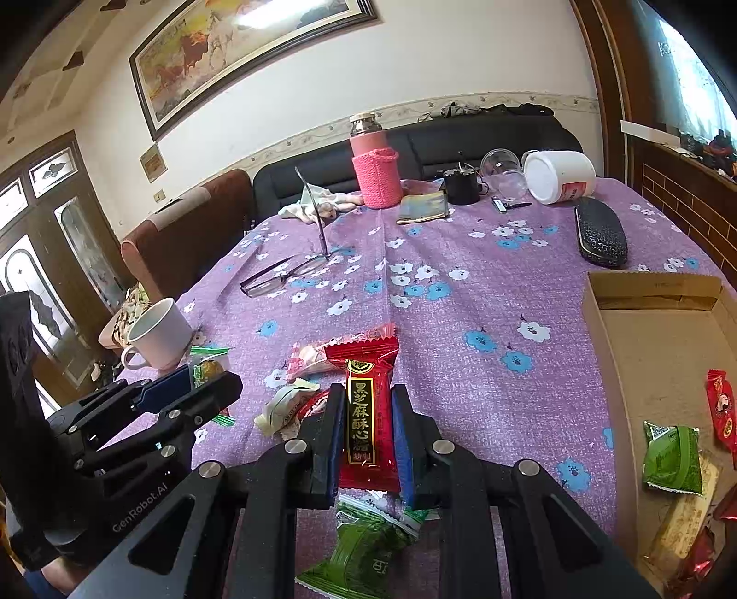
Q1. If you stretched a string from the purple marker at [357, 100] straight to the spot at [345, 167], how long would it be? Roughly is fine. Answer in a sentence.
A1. I don't see a purple marker.

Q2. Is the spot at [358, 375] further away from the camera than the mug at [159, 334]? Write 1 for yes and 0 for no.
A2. 0

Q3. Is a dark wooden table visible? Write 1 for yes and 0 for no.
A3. 0

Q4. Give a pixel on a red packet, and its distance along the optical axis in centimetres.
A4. [366, 406], 11 cm

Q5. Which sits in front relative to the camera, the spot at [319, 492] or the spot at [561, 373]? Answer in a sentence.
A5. That's the spot at [319, 492].

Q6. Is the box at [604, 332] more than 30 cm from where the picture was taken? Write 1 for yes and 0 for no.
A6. 0

